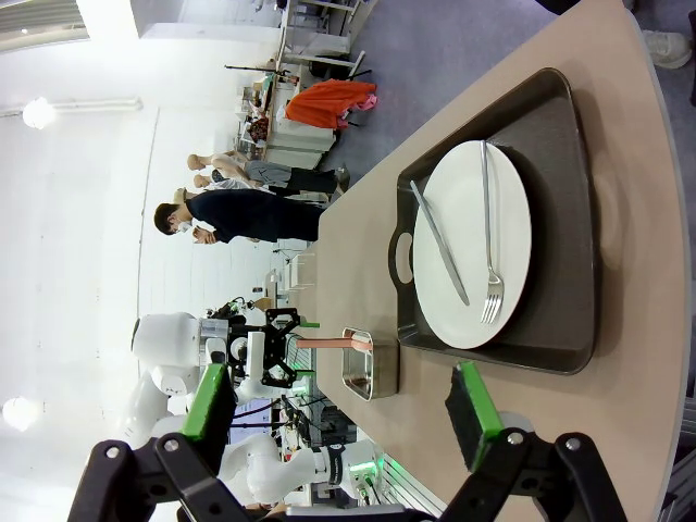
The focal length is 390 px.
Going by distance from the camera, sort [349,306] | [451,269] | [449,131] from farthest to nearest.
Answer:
[349,306] → [449,131] → [451,269]

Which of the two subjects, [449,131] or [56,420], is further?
[56,420]

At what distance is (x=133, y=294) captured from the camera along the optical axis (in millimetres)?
4076

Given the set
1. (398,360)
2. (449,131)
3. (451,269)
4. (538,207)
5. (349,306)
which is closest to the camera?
(538,207)

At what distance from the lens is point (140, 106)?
4.04 meters

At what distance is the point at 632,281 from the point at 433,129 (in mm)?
431

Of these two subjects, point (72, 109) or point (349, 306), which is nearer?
point (349, 306)

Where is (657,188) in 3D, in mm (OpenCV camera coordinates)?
(245, -63, 242)

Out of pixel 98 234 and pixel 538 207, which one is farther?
pixel 98 234

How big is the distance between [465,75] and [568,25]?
1.86m

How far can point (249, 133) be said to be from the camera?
3.91m

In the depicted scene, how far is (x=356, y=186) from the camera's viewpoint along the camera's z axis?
98.6cm

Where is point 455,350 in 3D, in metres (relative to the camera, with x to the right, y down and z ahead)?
(0.138, 0.108, 0.496)

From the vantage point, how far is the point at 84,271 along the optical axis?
12.728 ft

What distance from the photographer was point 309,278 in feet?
7.44

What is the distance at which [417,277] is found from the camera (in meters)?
0.60

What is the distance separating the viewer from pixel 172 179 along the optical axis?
4237mm

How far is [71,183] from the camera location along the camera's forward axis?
150.30 inches

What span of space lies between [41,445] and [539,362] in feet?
18.45

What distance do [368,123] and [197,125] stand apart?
2232mm

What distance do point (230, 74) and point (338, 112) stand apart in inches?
66.87

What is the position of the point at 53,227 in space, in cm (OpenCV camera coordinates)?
(-351.3, -48.0, 374.5)

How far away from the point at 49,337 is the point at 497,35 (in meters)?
5.18
